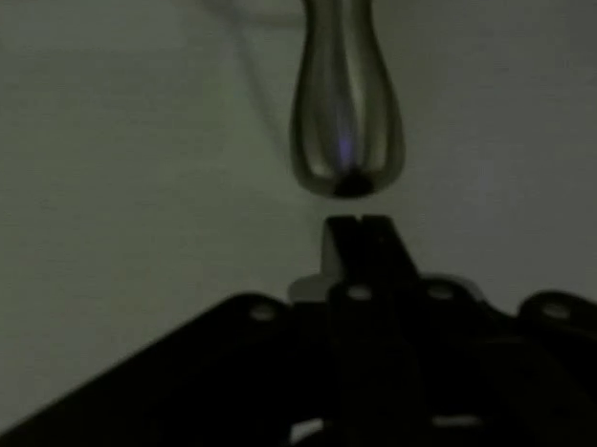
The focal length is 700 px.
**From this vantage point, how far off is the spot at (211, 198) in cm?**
about 31.2 cm

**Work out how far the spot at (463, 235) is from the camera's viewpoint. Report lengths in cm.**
about 29.6 cm

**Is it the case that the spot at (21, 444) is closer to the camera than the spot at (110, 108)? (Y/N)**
Y

